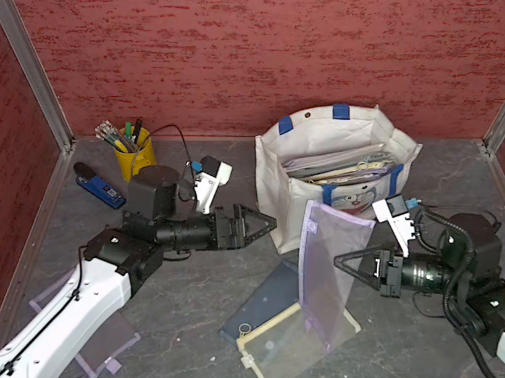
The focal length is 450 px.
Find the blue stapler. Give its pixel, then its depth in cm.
(86, 177), 109.1 cm
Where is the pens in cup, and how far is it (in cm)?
(125, 140), 105.0 cm
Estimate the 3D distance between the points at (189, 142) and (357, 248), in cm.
67.3
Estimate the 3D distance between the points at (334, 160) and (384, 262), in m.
0.332
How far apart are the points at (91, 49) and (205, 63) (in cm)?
26.8
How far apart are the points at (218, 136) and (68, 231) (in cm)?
46.4
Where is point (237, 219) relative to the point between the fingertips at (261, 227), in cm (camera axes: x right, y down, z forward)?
-3.5, -2.1, -9.2
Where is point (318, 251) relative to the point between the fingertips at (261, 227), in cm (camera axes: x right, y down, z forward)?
9.4, 4.0, 0.1
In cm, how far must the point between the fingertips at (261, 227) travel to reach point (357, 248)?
15.9
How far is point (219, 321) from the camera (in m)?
0.907
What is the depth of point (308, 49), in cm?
103.6
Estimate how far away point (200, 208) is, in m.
0.689
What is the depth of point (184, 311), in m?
0.921
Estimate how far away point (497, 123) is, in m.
1.200
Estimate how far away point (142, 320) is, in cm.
91.6
